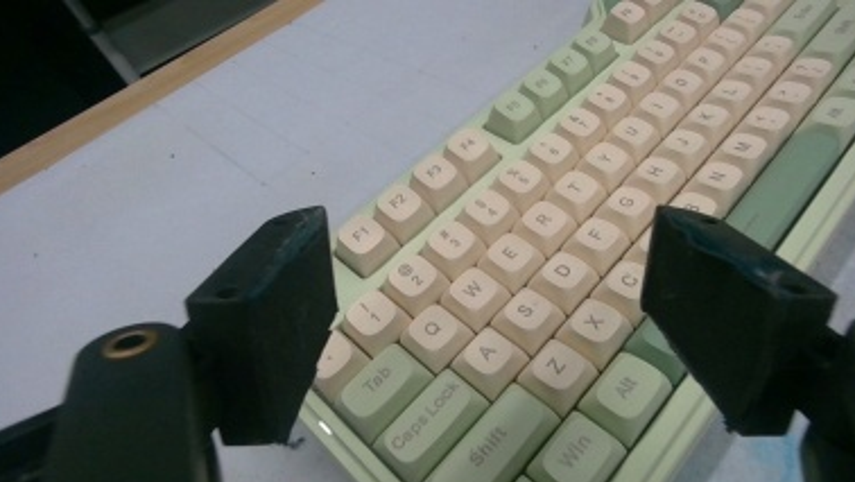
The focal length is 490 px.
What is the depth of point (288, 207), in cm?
25.3
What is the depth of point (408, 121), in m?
0.278
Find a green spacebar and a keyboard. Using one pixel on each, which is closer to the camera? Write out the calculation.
Green spacebar: at (786, 186), depth ≈ 16.9 cm
Keyboard: at (507, 410), depth ≈ 13.7 cm
Comparison: 13.7 < 16.9
Answer: keyboard
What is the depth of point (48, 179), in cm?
30.8
